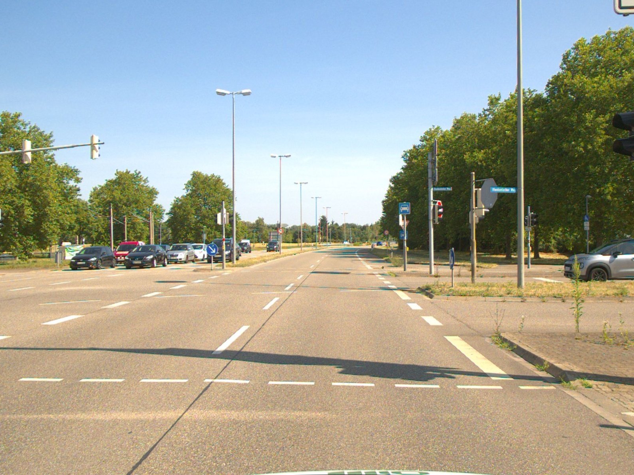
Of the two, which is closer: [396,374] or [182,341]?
[396,374]

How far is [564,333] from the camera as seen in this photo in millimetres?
10413

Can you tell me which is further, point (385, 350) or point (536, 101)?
point (536, 101)

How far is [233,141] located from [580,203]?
24.0m

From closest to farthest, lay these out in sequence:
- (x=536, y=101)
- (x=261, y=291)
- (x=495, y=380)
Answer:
(x=495, y=380), (x=261, y=291), (x=536, y=101)

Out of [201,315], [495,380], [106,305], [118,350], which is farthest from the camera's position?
[106,305]

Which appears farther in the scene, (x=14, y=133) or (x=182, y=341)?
(x=14, y=133)

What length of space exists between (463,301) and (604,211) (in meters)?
31.7

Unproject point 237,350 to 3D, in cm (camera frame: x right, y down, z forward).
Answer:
(-112, 153, 911)

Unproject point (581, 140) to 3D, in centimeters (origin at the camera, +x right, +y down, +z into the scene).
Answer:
(1719, -602, 4094)

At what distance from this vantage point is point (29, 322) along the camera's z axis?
1248 centimetres

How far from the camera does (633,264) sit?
22704 mm

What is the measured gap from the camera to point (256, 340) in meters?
10.2

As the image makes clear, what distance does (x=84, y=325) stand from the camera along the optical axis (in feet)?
39.4

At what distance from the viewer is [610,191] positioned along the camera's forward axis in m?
41.9

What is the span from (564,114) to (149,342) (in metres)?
39.1

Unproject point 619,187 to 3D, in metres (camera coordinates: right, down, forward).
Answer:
(20.32, -3.24, 42.10)

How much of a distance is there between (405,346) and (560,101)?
3795cm

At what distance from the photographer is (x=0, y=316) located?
13.4 m

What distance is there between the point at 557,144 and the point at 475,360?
128 ft

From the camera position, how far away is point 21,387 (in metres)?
6.99

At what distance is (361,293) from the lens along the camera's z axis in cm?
1914

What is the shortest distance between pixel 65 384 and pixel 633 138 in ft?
21.8
